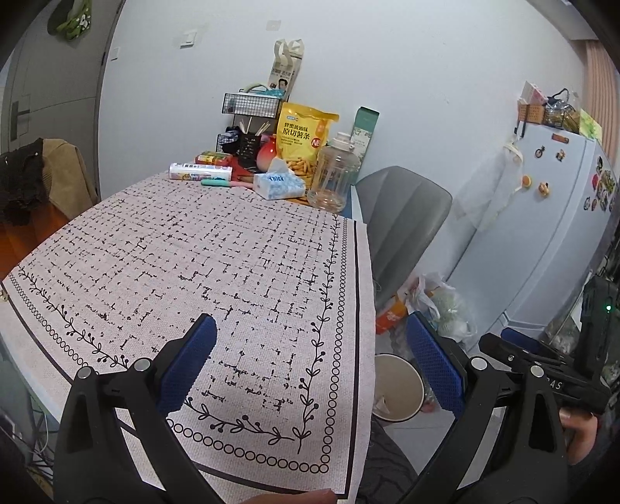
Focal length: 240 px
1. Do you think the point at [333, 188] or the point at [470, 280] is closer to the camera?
the point at [333, 188]
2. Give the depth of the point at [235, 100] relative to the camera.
84.3 cm
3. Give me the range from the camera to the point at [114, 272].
29.1 cm
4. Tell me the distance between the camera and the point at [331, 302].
38.2 cm
